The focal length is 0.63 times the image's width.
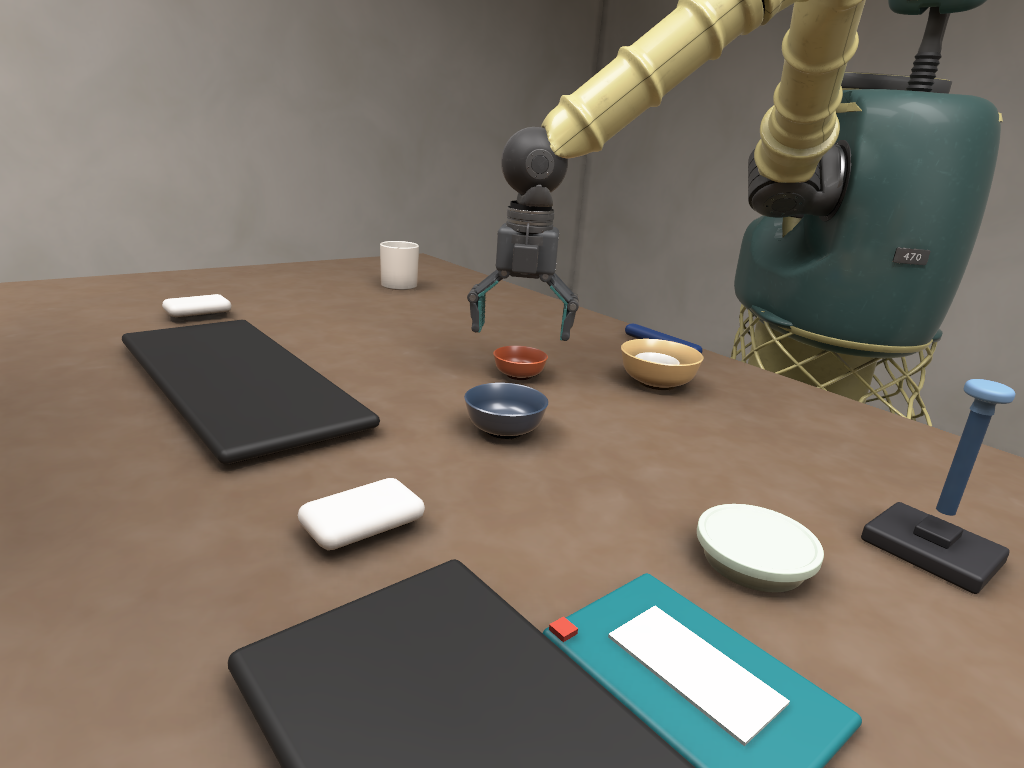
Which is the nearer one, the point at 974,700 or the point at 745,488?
the point at 974,700

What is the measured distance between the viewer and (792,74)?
102.9 centimetres

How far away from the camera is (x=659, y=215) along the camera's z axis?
3.669 metres

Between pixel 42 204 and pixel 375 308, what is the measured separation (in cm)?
188.4

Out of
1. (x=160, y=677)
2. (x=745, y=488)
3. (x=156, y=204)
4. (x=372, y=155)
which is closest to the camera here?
(x=160, y=677)

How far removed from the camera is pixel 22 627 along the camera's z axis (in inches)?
17.83

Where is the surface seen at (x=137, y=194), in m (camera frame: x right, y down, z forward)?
(-1.451, -0.734, 2.560)

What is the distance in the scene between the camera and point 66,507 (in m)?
0.587

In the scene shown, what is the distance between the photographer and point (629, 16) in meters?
3.585

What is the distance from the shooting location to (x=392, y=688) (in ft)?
1.301

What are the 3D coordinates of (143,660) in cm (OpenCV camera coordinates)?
(-24.2, 18.2, 43.4)

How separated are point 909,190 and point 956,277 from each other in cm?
21.6

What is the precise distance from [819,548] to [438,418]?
447mm

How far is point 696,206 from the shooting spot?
348.0cm

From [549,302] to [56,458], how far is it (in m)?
0.948

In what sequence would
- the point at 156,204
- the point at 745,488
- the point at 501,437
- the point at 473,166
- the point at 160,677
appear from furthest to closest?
the point at 473,166
the point at 156,204
the point at 501,437
the point at 745,488
the point at 160,677

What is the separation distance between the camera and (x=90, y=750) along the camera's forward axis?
372 mm

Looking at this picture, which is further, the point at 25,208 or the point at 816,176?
the point at 25,208

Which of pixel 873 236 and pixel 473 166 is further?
pixel 473 166

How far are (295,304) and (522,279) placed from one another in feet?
9.257

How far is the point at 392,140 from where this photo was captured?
3162mm

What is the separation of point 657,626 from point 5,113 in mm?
2754

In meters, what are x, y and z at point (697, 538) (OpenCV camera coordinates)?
(0.172, 0.144, 0.614)
